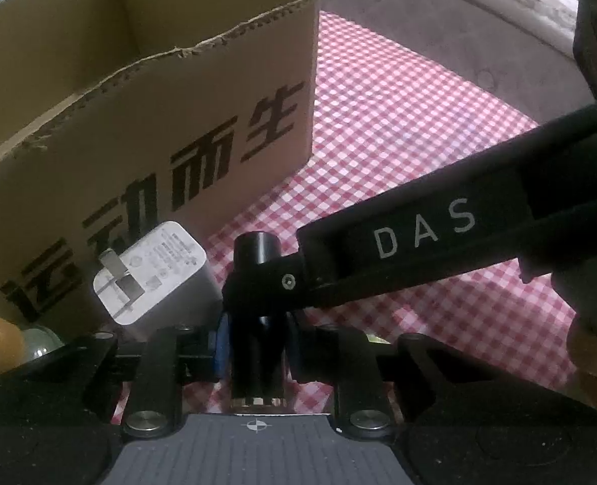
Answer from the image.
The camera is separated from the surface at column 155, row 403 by 6.6 cm.
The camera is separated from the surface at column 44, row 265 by 11.9 cm.
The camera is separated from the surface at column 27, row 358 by 9.7 cm.
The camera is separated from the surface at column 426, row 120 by 24.8 cm.
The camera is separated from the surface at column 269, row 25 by 12.6 cm.
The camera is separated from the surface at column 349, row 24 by 32.1 cm.
